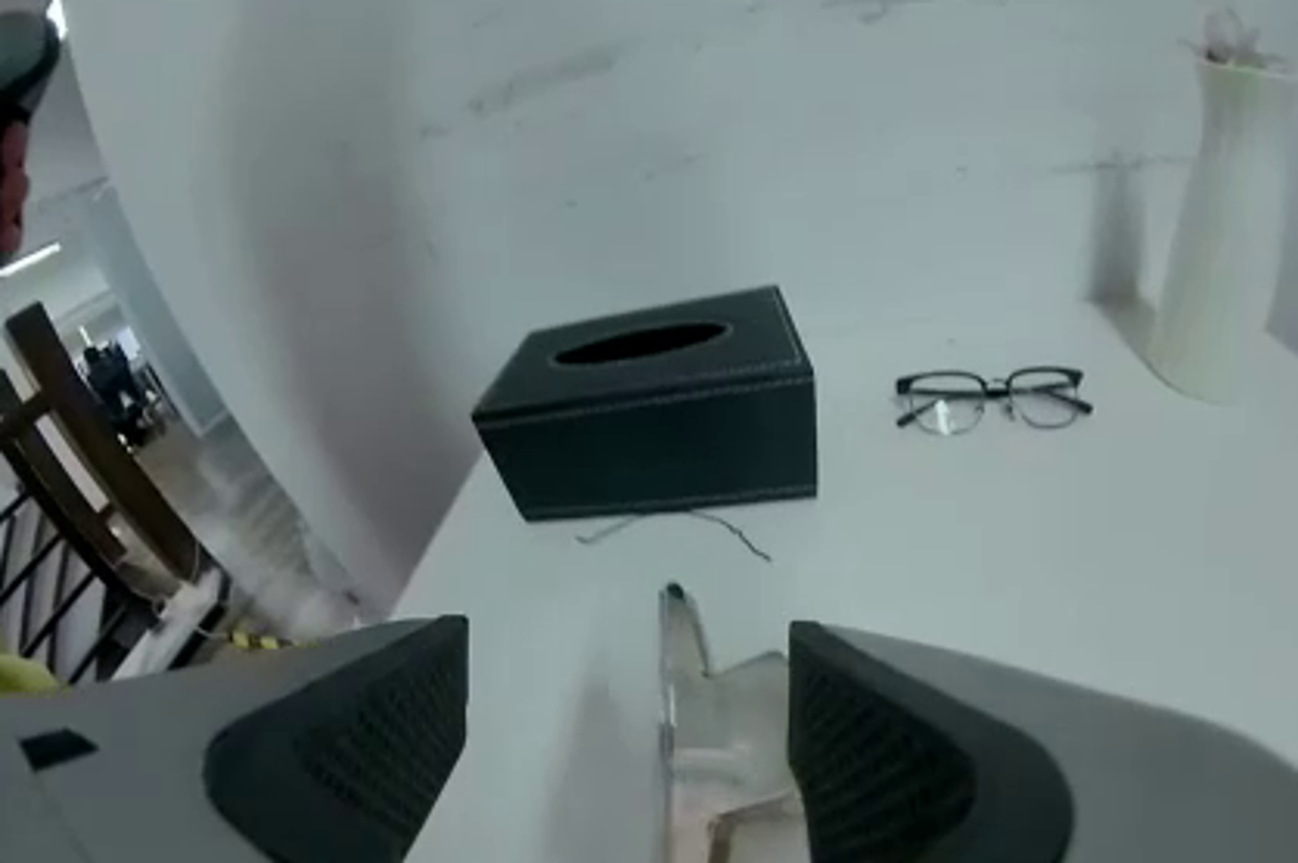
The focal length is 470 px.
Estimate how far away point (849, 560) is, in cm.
23.7
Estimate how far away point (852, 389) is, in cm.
35.7
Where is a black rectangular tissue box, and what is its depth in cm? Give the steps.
Pixel: (656, 411)
Endpoints: (477, 427), (816, 389)
Size in the image = √((816 - 477)² + (427 - 389)²) = 341 px
Actual size ≈ 20.0 cm
Distance = focal length × actual size / size in the image = 470 × 20.0 / 341 = 27.6 cm
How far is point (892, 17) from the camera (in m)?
0.280
